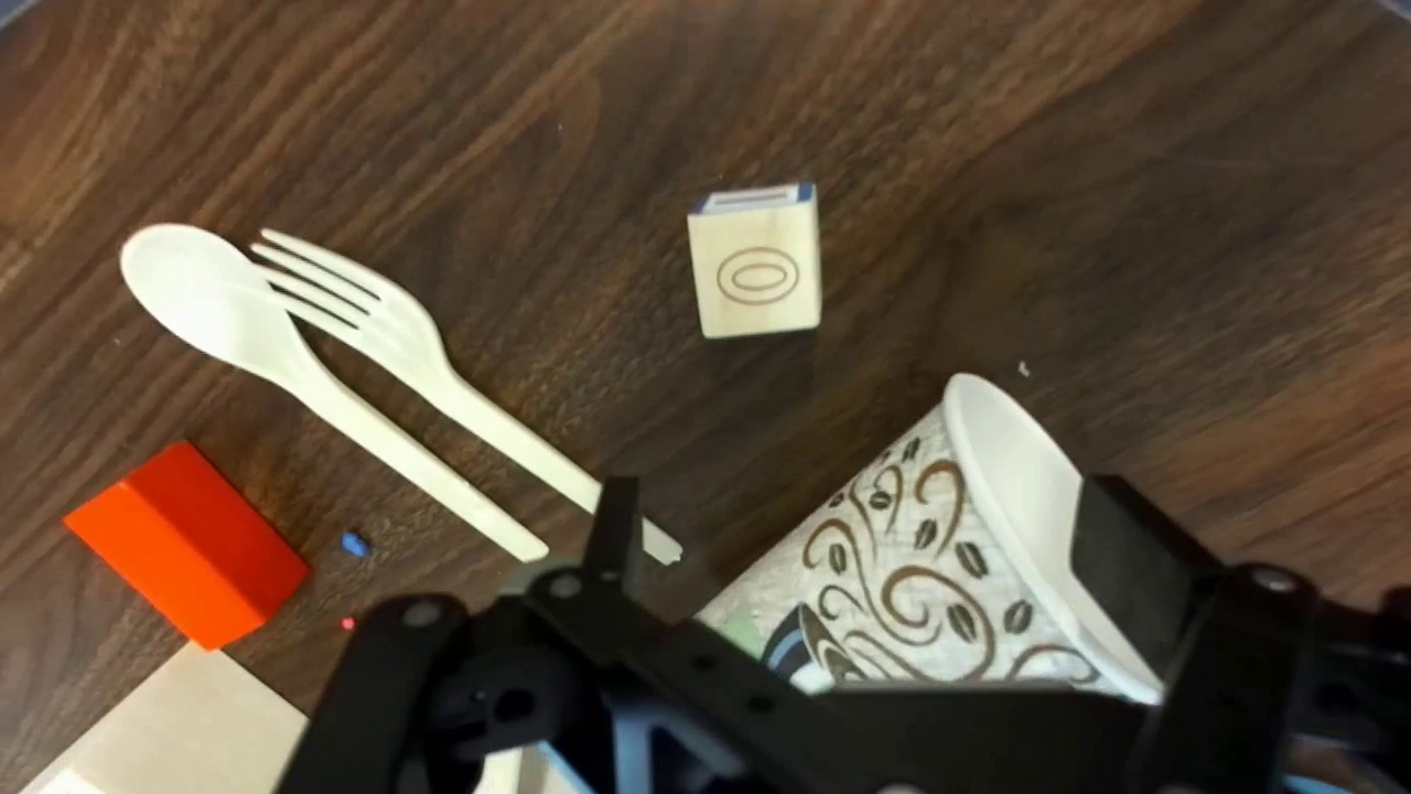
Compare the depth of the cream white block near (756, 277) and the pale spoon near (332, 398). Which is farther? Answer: The pale spoon.
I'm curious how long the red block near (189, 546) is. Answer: 60 millimetres.
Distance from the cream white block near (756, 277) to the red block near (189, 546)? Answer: 196 millimetres.
